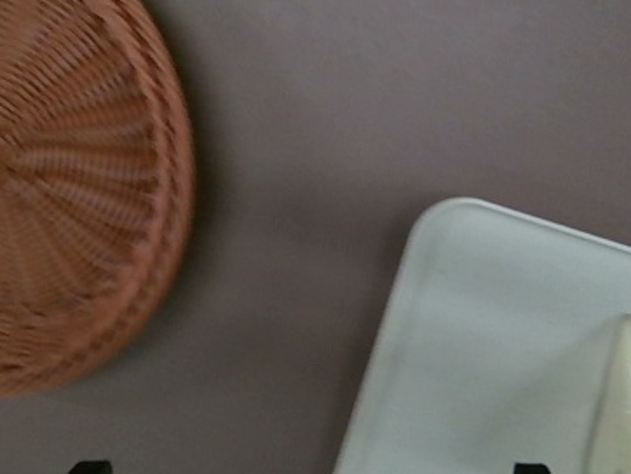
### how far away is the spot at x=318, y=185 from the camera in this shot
0.420 meters or so.

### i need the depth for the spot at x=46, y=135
That's 0.427 meters.

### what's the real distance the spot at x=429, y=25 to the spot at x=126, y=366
They're about 0.296 meters apart.

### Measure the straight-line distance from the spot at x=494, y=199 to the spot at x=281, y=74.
I get 0.149 meters.

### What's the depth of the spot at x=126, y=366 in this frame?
0.467 meters, roughly.

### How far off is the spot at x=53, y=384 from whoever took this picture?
Maybe 0.415 meters.

